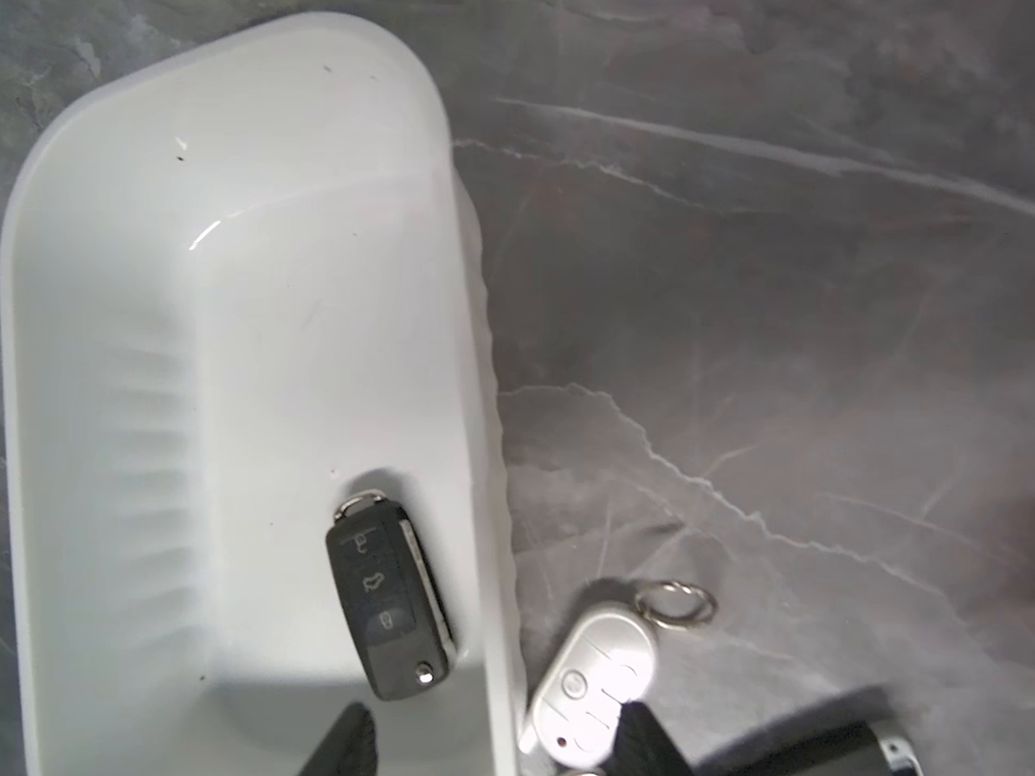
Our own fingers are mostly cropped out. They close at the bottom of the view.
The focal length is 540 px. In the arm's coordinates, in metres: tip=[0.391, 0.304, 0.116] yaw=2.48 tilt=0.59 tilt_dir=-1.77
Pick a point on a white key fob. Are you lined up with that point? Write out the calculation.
White key fob: pixel (602, 669)
Where the gripper would land: (560, 594)
Gap right in the picture ≈ 0.015 m
Gap up in the picture ≈ -0.020 m
Picture right, in the arm's axes = (cos(yaw), sin(yaw)) = (cos(2.48), sin(2.48)) = (-0.789, 0.614)
Picture up, in the arm's axes = (-sin(yaw), cos(yaw)) = (-0.614, -0.789)
Move = gap right × picture right + gap up × picture up = 0.015 × (-0.789, 0.614) + (-0.020) × (-0.614, -0.789) = (0.000, 0.025) m
New position = tip + move = (0.391, 0.304) + (0.000, 0.025) = (0.391, 0.329) m
Length of the move = √(0.000² + 0.025²) = 0.025 m
Lined up (within 0.02 m)? 0.025 ≥ 0.02, so no
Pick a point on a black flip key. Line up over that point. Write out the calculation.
Black flip key: pixel (387, 592)
Where the gripper would land: (560, 594)
Gap right in the picture ≈ -0.057 m
Gap up in the picture ≈ 0.001 m
Picture right, in the arm's axes = (cos(yaw), sin(yaw)) = (cos(2.48), sin(2.48)) = (-0.789, 0.614)
Picture up, in the arm's axes = (-sin(yaw), cos(yaw)) = (-0.614, -0.789)
Move = gap right × picture right + gap up × picture up = -0.057 × (-0.789, 0.614) + 0.001 × (-0.614, -0.789) = (0.044, -0.036) m
New position = tip + move = (0.391, 0.304) + (0.044, -0.036) = (0.435, 0.268) m
Length of the move = √(0.044² + (-0.036)²) = 0.057 m
Lined up already (within 0.02 m)? 0.057 ≥ 0.02, so no
